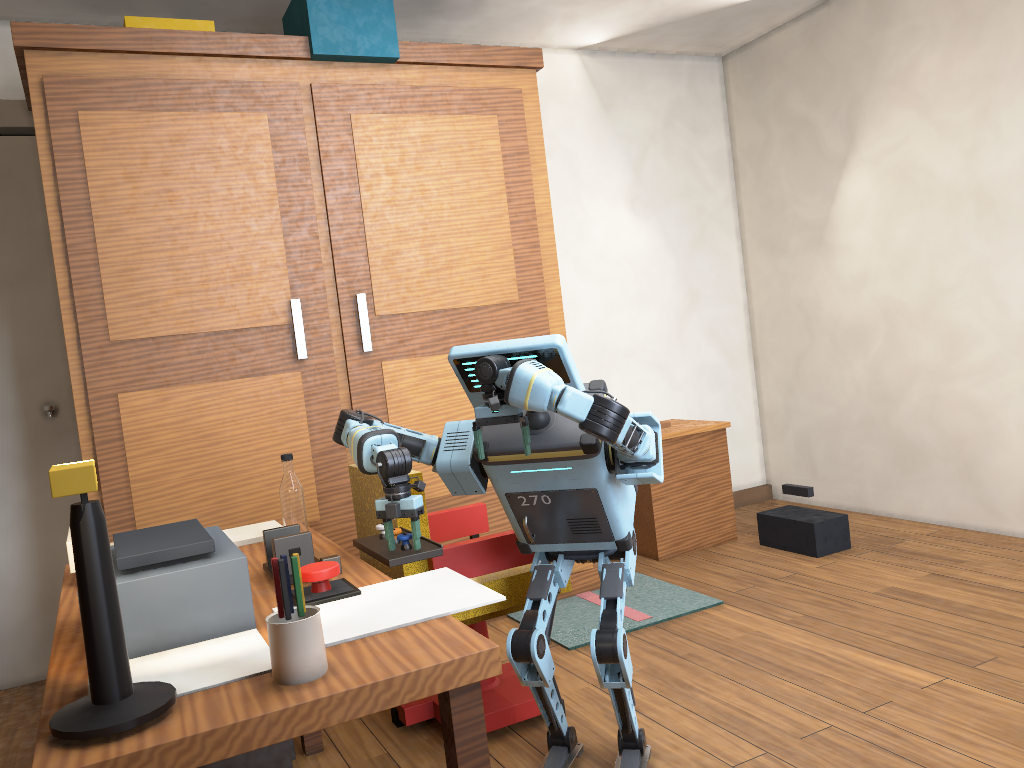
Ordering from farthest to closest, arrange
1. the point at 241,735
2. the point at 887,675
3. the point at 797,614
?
the point at 797,614 > the point at 887,675 > the point at 241,735

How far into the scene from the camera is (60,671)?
1584 millimetres

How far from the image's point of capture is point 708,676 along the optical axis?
10.028 feet

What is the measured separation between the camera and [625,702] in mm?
2363

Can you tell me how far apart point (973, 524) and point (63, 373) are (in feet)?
15.038

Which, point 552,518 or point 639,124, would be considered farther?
point 639,124

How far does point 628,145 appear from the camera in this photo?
5395 millimetres

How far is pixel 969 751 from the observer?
2357 millimetres

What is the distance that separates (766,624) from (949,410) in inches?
72.79

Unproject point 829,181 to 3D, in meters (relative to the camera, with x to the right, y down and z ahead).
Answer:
(1.875, -1.196, 5.053)

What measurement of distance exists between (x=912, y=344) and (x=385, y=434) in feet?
11.721

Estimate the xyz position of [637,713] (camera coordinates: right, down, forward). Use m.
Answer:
(0.415, 1.090, 2.830)

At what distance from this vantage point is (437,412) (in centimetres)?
382.3

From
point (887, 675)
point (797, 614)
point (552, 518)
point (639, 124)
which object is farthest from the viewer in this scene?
point (639, 124)

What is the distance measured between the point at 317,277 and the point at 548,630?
1842mm

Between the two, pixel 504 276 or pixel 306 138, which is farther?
pixel 504 276

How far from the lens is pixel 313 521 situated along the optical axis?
3.576 meters

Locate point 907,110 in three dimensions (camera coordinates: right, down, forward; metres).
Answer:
(2.095, -1.449, 4.531)

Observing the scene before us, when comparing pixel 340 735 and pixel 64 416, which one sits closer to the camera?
pixel 340 735

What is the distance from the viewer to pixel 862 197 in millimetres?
4858

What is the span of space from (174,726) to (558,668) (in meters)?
2.217

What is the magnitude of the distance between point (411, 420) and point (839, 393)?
2.817 m

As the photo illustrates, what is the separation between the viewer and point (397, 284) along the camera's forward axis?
3746 mm
